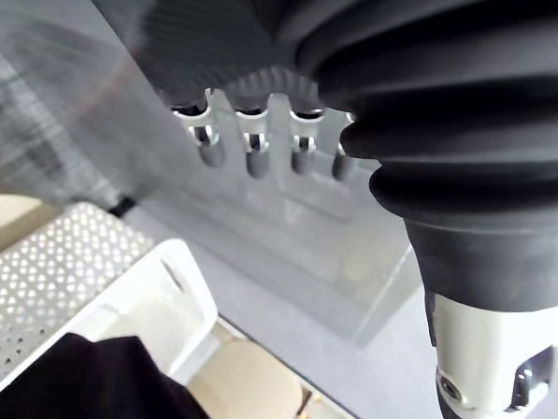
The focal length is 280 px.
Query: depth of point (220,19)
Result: 60 millimeters.
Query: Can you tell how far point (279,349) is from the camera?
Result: 584 millimeters.
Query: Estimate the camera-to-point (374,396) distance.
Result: 525 millimeters.
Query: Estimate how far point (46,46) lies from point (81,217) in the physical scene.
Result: 251 millimeters.
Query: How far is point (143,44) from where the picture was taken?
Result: 76 millimeters.
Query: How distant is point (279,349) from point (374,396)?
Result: 200 millimeters.
